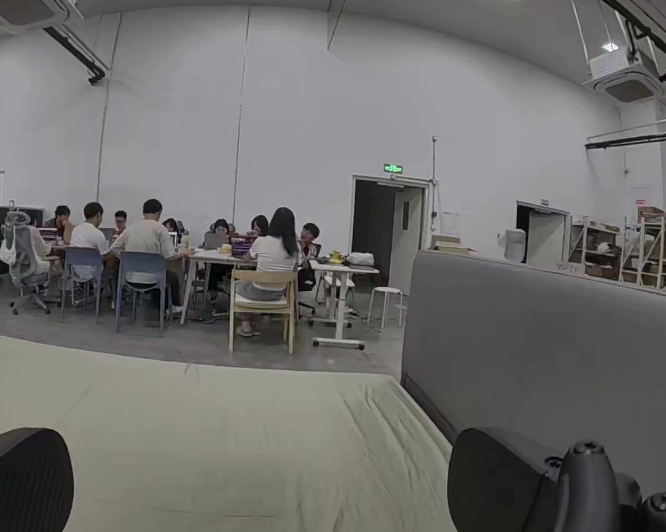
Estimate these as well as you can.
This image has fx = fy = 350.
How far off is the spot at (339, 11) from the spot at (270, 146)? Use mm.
Close to 2580mm.
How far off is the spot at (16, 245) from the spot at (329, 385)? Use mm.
Close to 3552mm.
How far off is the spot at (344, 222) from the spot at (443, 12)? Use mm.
Close to 4452mm.
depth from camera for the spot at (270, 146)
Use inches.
It's about 223.8in away.
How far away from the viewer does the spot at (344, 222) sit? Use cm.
Looks like 610.1cm.
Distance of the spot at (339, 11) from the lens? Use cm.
Looks like 468.0cm.
